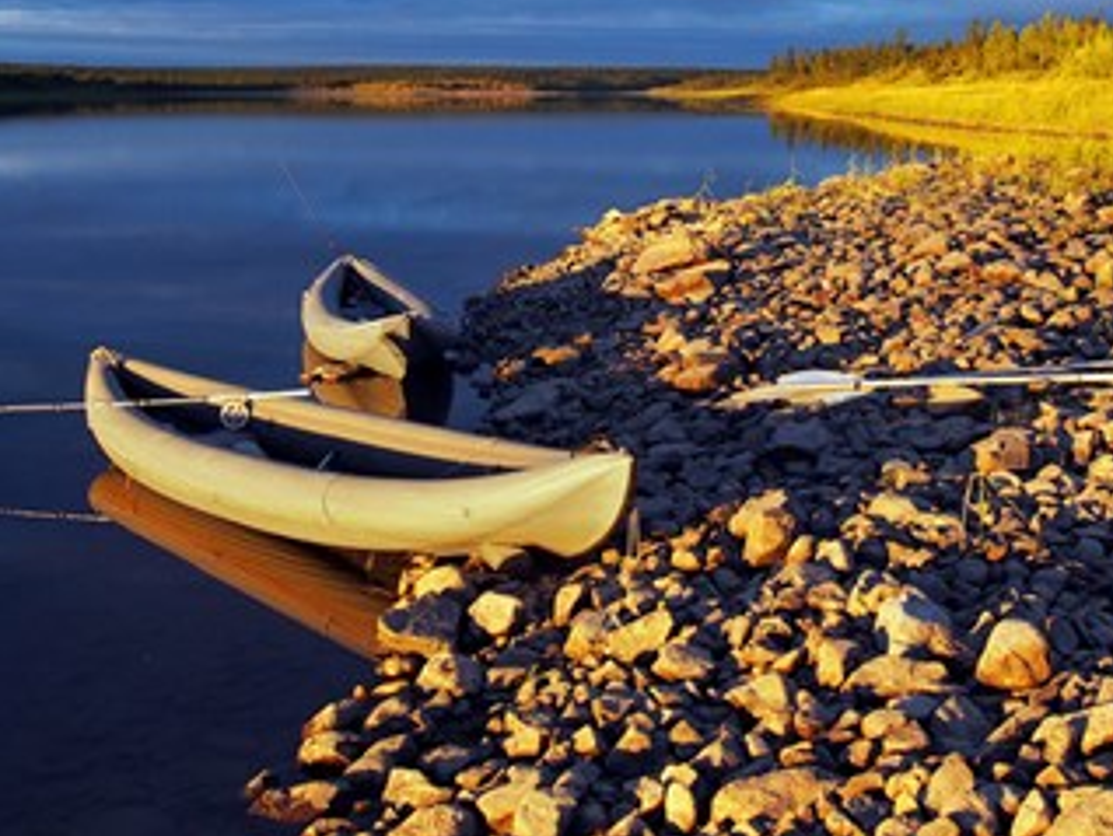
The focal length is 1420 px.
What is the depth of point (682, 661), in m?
6.96
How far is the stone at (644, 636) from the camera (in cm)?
729.3
